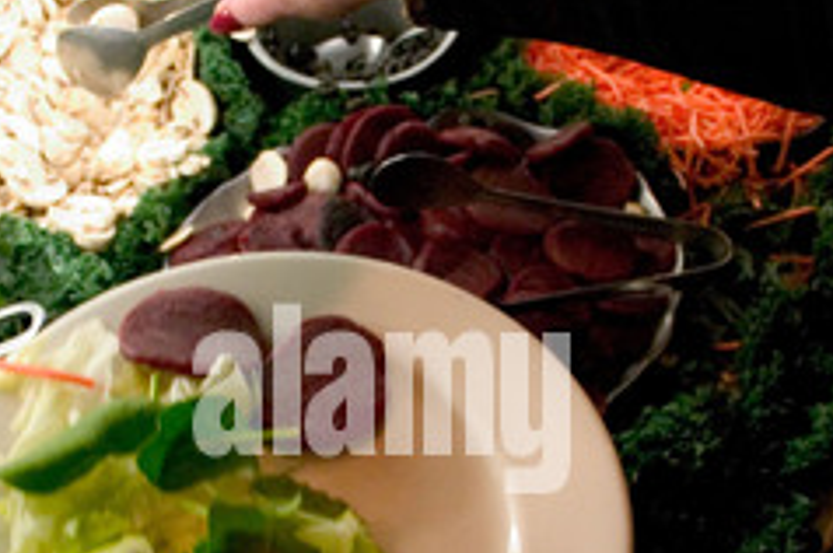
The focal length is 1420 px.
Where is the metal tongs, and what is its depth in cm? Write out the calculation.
Location: (467, 190)
Opposite edges: (362, 169), (722, 267)
Size in pixels = sqrt((722 - 362)^2 + (267 - 169)^2) = 373 px
Actual size: about 20.0 cm
Depth = focal length * actual size / size in pixels = 1420 * 20.0 / 373 = 76.1 cm
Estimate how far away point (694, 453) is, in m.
0.720
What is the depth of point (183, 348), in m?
0.598
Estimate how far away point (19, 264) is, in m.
0.854
